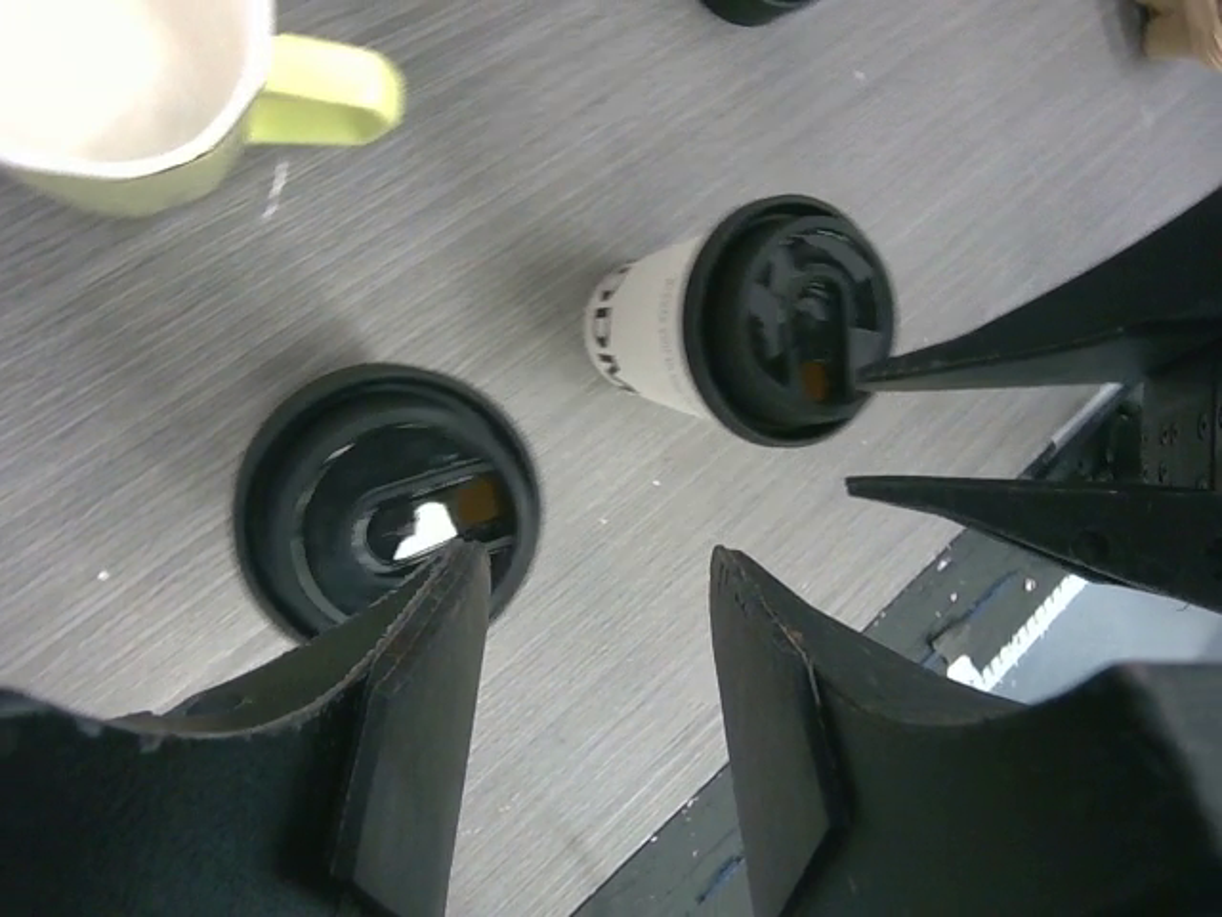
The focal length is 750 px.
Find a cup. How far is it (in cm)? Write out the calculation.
Position in the image: (745, 325)
Opposite edges: (698, 235), (803, 443)
Size in pixels = sqrt((803 - 698)**2 + (443 - 235)**2) = 233 px
Actual size ~ 8.1 cm
Distance = focal length * actual size / size in pixels = 750 * 8.1 / 233 = 26.1 cm
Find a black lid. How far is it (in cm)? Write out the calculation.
Position in the image: (384, 463)
Opposite edges: (234, 514), (533, 475)
Size in pixels = sqrt((533 - 234)**2 + (514 - 475)**2) = 302 px
Actual size ~ 8.0 cm
Distance = focal length * actual size / size in pixels = 750 * 8.0 / 302 = 19.9 cm
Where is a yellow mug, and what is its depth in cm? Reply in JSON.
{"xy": [134, 106], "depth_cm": 25.5}
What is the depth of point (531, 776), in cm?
37.8
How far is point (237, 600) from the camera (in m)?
0.30
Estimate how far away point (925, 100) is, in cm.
43.2
